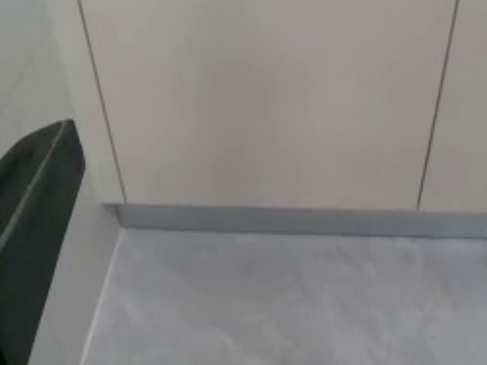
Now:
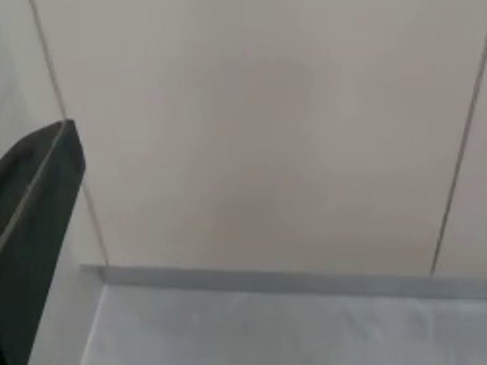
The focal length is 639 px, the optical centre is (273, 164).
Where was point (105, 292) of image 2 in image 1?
[122, 233]
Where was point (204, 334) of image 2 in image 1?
[213, 269]
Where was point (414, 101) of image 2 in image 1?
[398, 39]
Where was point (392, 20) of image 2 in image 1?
out of view
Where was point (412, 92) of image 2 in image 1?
[396, 30]
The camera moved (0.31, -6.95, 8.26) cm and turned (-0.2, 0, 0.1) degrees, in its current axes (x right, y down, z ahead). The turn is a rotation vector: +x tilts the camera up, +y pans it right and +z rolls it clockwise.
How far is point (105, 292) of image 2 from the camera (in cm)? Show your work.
In image 1: (122, 233)
Lens distortion: small
With the camera's turn undone = (122, 233) rotated by (0.2, 0, -0.1) degrees = (122, 231)
Shift in y = 231 - 292 = -61 px
Pixels from centre = 231 - 164 = 67 px
Depth = (focal length * move down - pixels from centre * move ahead) / shift = (639 * (-6.95) - 67 * 8.26) / (-61) = (-4441.05 - 553.42) / (-61) = -4994.47 / (-61) = 81.9 cm
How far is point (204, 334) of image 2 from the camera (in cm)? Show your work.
In image 1: (213, 269)
Lens distortion: small
With the camera's turn undone = (213, 269) rotated by (0.2, 0, -0.1) degrees = (213, 267)
Shift in y = 267 - 334 = -67 px
Pixels from centre = 267 - 164 = 103 px
Depth = (focal length * move down - pixels from centre * move ahead) / shift = (639 * (-6.95) - 103 * 8.26) / (-67) = (-4441.05 - 850.78) / (-67) = -5291.83 / (-67) = 79.0 cm
